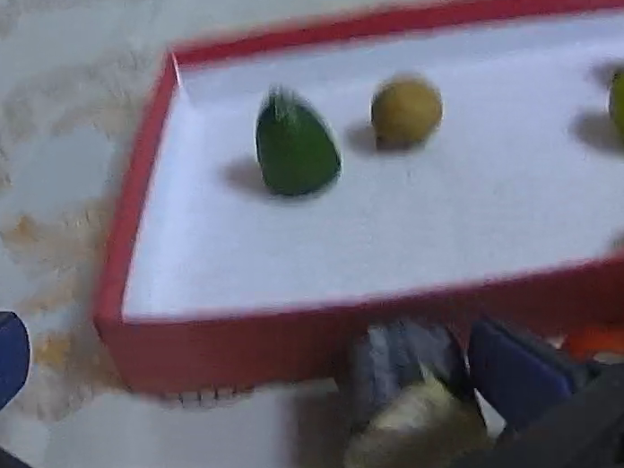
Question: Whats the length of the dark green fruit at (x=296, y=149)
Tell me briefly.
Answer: Roughly 4.1 cm at its longest.

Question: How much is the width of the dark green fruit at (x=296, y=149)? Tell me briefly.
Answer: I'd say 2.8 cm.

